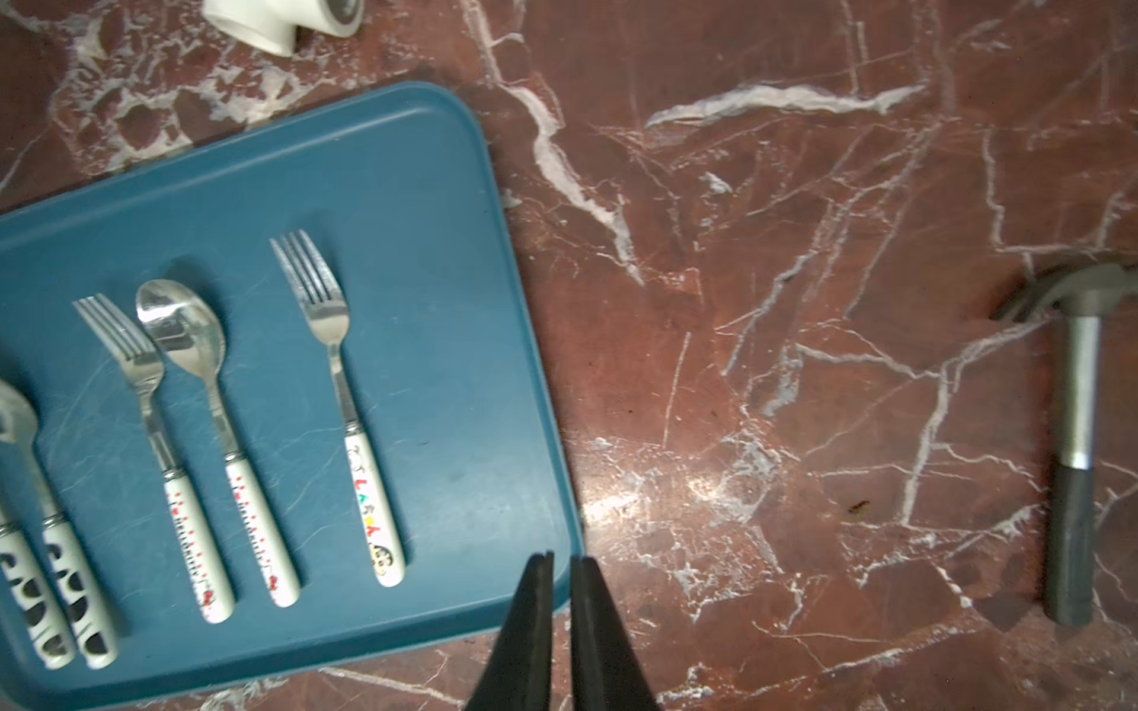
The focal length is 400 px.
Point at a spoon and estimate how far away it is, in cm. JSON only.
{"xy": [179, 322], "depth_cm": 20.4}
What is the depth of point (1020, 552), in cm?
21.5
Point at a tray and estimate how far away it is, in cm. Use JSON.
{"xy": [369, 171], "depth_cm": 20.7}
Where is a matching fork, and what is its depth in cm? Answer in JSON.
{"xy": [124, 339], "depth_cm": 21.8}
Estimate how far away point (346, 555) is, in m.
0.232
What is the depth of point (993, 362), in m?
0.204
